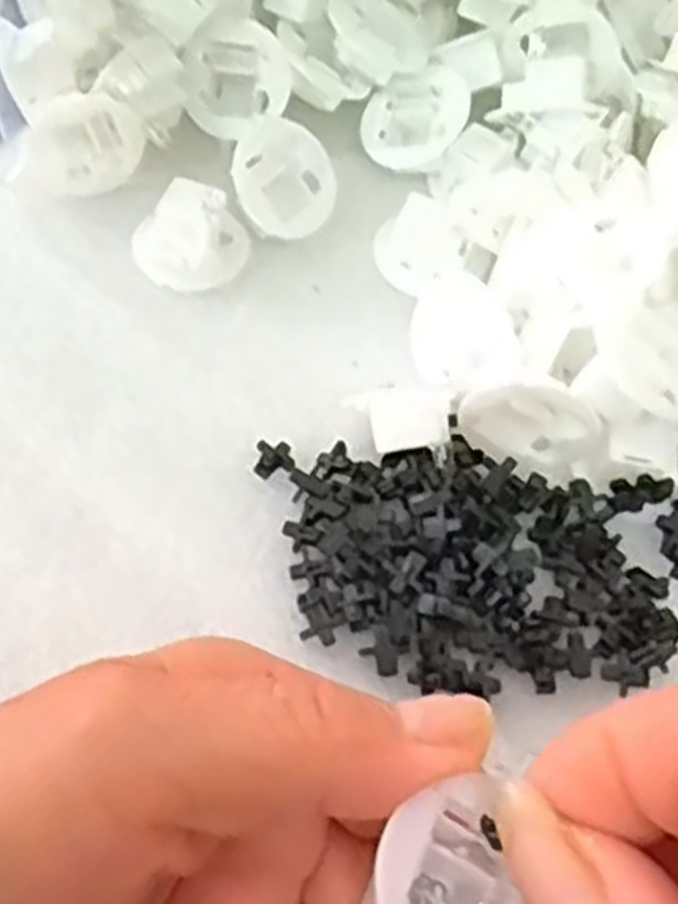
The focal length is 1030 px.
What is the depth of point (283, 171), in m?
0.289
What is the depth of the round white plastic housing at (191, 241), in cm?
28.9
